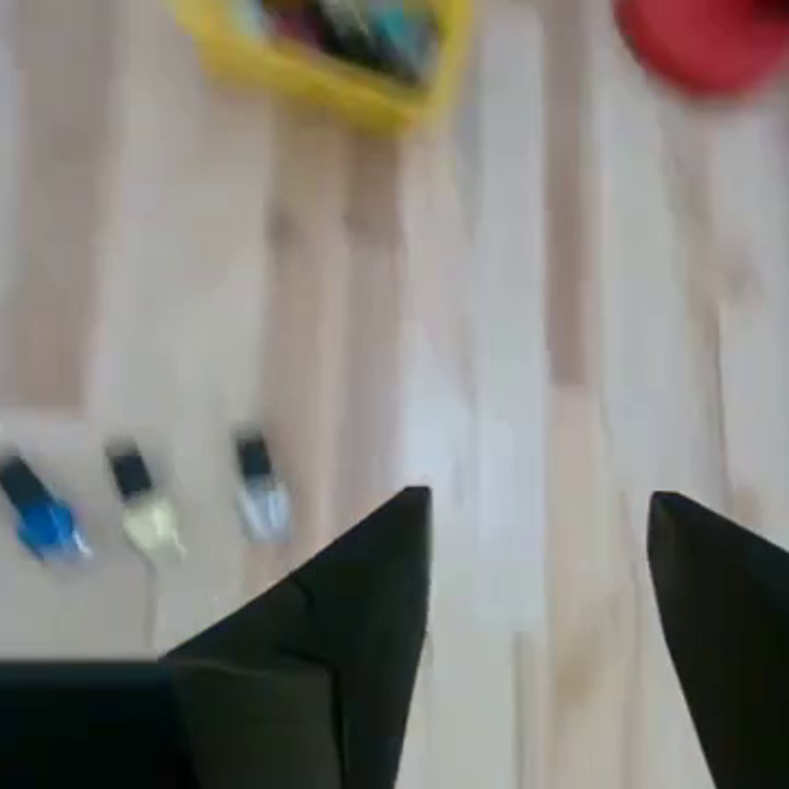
> What is the up/down distance the TCP must travel in the tool frame to align with the nail polish bottle at pixel <47, 529>?
Down by 13.0 cm
> In 3D, how far are the fingertips from the yellow basket at pixel <250, 58>?
Approx. 37.7 cm
> State whether the nail polish bottle at pixel <47, 529> appears left or right of the gripper.
Left
> Forward gap along the gripper's axis between gripper tips and the nail polish bottle at pixel <47, 529>?
Approx. 21.1 cm
